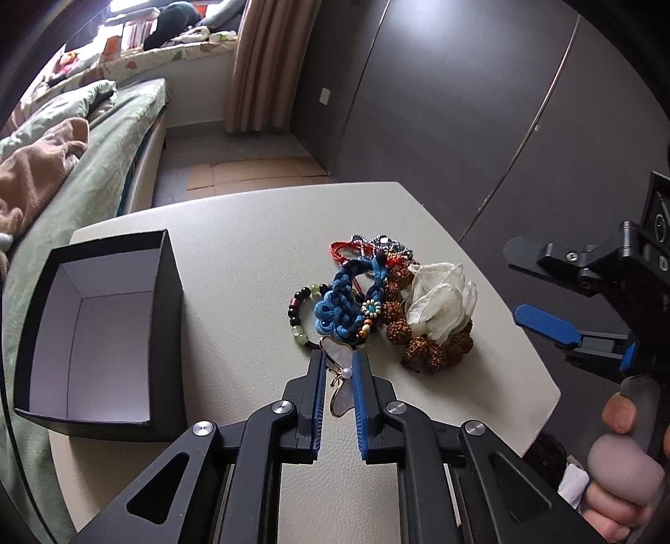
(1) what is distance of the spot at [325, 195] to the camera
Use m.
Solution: About 0.291 metres.
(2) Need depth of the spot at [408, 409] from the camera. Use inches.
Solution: The camera is 3.0 inches from the spot at [408, 409].
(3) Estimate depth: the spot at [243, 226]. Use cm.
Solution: It's roughly 23.0 centimetres from the lens.
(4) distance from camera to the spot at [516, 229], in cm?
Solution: I'd say 50.2 centimetres.
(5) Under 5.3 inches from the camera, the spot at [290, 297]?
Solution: No
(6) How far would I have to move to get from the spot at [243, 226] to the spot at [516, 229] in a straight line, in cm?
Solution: Somewhere around 59.5 centimetres.
